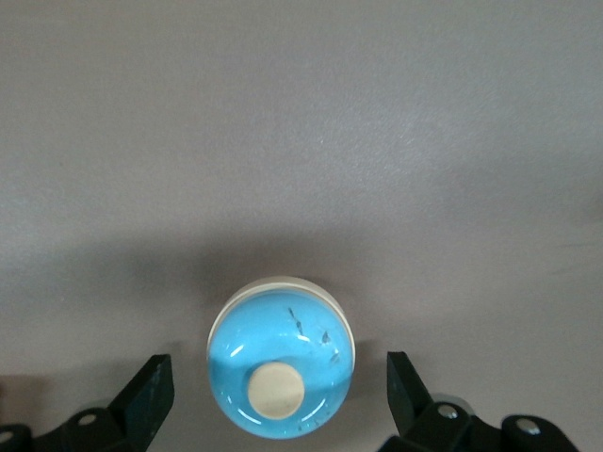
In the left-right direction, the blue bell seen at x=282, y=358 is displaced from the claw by 3 millimetres to the right.
